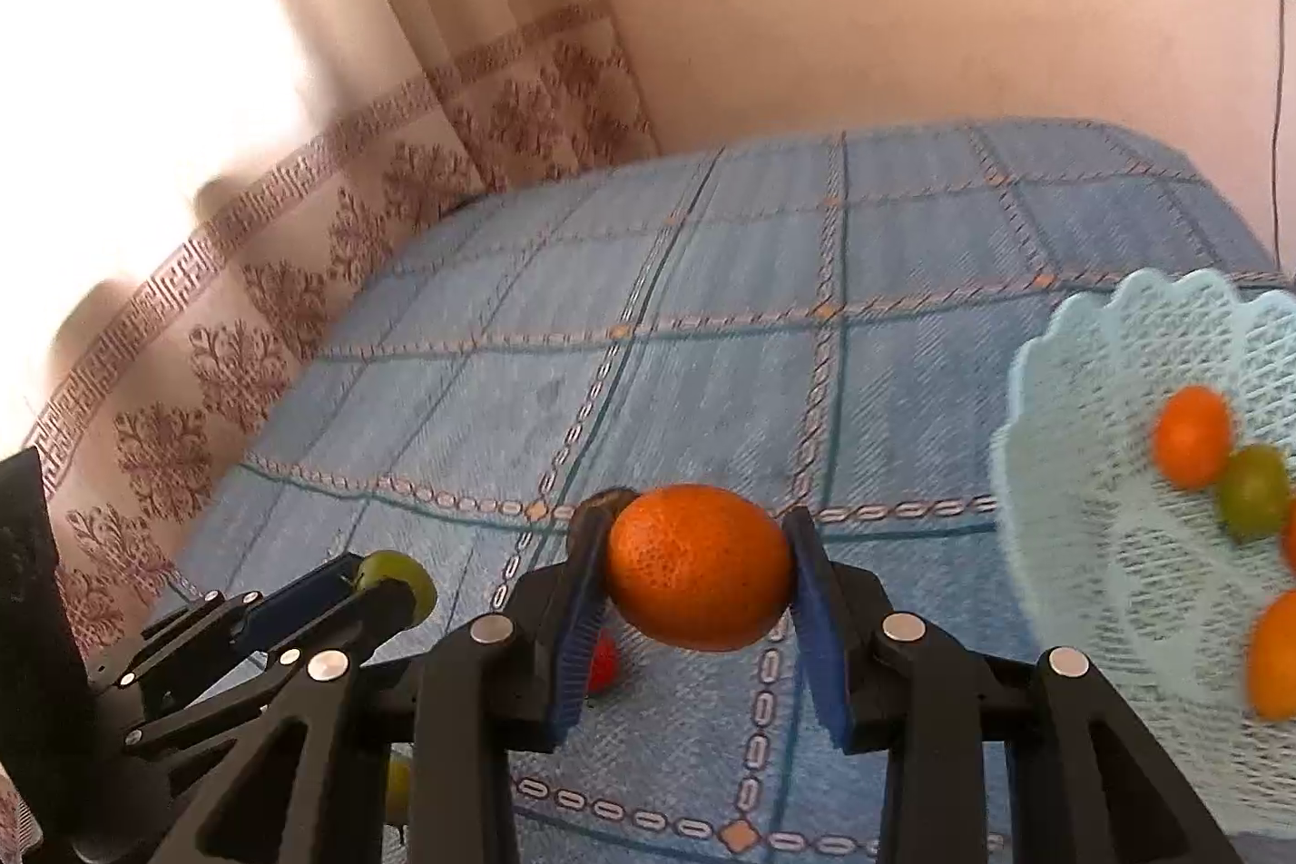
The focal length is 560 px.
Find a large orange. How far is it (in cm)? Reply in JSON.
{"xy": [701, 574], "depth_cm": 9.6}
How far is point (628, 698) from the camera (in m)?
0.18
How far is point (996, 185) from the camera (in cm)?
33.5
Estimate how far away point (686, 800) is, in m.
0.15
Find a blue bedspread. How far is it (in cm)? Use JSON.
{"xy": [807, 319], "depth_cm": 30.0}
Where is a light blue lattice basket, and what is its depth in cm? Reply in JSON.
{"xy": [1124, 569], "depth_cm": 14.4}
